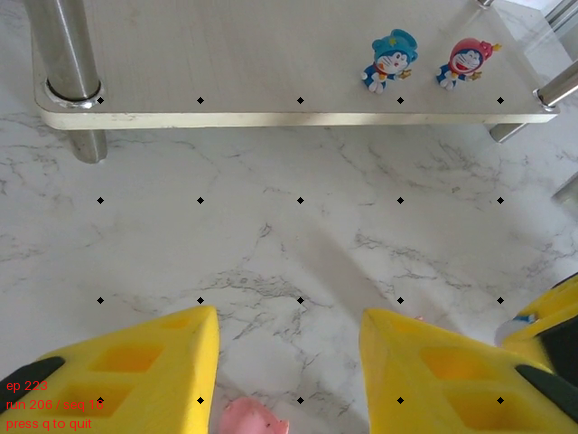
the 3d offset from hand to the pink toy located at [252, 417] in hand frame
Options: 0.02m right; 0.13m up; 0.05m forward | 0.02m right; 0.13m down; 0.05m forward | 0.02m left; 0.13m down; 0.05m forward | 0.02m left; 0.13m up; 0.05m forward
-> 0.02m left; 0.13m down; 0.05m forward
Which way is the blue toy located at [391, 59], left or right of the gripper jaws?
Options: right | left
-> right
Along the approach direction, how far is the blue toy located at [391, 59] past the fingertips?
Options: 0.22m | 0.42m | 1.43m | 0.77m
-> 0.22m
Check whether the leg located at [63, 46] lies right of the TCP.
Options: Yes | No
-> No
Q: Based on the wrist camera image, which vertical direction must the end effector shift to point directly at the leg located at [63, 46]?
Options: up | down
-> up
